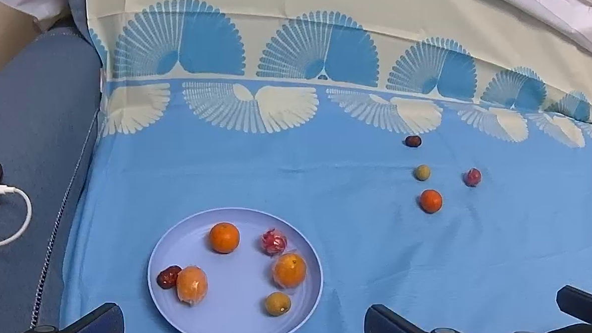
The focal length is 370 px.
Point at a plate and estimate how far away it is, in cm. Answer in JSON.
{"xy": [231, 319], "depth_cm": 39.6}
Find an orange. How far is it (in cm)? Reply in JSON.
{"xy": [222, 236], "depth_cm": 45.0}
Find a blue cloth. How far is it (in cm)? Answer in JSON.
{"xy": [483, 267], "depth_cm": 45.2}
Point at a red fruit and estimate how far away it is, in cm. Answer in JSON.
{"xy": [272, 241], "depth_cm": 45.0}
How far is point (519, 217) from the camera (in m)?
0.530
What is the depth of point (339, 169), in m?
0.593
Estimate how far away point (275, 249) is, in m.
0.450
